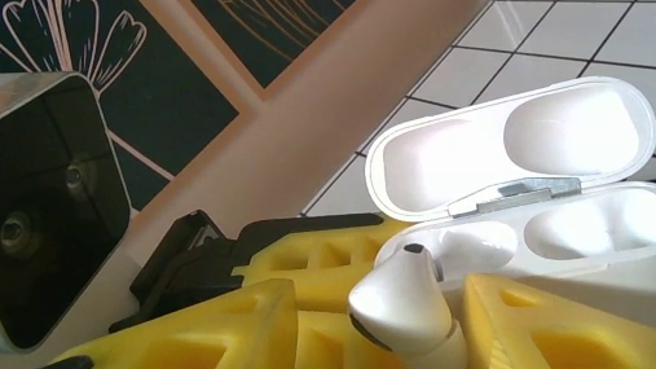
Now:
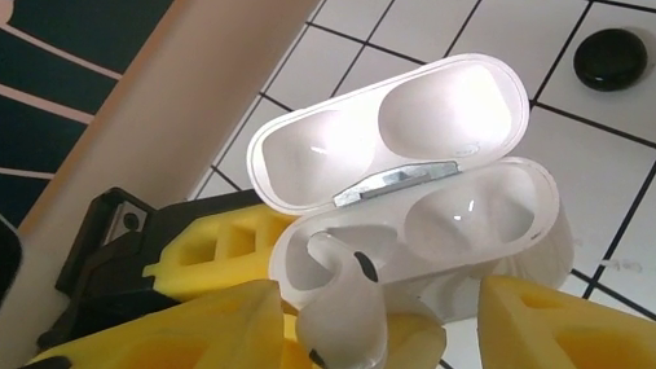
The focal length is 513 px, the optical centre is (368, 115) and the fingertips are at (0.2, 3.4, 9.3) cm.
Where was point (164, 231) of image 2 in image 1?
[256, 240]
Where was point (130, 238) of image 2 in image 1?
[218, 243]
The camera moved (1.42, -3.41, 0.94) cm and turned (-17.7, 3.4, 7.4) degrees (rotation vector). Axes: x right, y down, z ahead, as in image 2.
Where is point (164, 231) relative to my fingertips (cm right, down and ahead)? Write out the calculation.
Match in image 1: (256, 240)
Lens distortion: small
With the camera's turn undone = (256, 240) rotated by (17.7, -3.4, -7.4) degrees = (234, 95)
Parallax in y = 95 - 231 = -136 px
Pixels from centre = 95 - 115 = -20 px
Depth = (focal length × move down - pixels from centre × move ahead) / parallax = (513 × (-3.41) - (-20) × 0.94) / (-136) = (-1749.33 - (-18.8)) / (-136) = -1730.53 / (-136) = 12.7 cm
Right of the camera = (x - centre x) × depth / focal length = (164 - 368) × 12.7 / 513 = -5.1 cm
Down from the camera = (y - centre y) × depth / focal length = (231 - 115) × 12.7 / 513 = 2.9 cm
Offset = (right, down, depth) - fingertips = (-5.1, 2.9, 12.7) - (0.2, 3.4, 9.3) = (-5.3, -0.5, 3.4) cm
Between the fingers? no
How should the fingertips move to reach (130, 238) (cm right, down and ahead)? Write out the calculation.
Match in image 1: (218, 243)
Lens distortion: small
With the camera's turn undone = (218, 243) rotated by (17.7, -3.4, -7.4) degrees = (197, 103)
Parallax in y = 103 - 238 = -135 px
Pixels from centre = 103 - 115 = -12 px
Depth = (focal length × move down - pixels from centre × move ahead) / parallax = (513 × (-3.41) - (-12) × 0.94) / (-135) = (-1749.33 - (-11.28)) / (-135) = -1738.05 / (-135) = 12.9 cm
Right of the camera = (x - centre x) × depth / focal length = (130 - 368) × 12.9 / 513 = -6.0 cm
Down from the camera = (y - centre y) × depth / focal length = (238 - 115) × 12.9 / 513 = 3.1 cm
Offset = (right, down, depth) - fingertips = (-6.0, 3.1, 12.9) - (0.2, 3.4, 9.3) = (-6.2, -0.3, 3.6) cm
Between the fingers? no
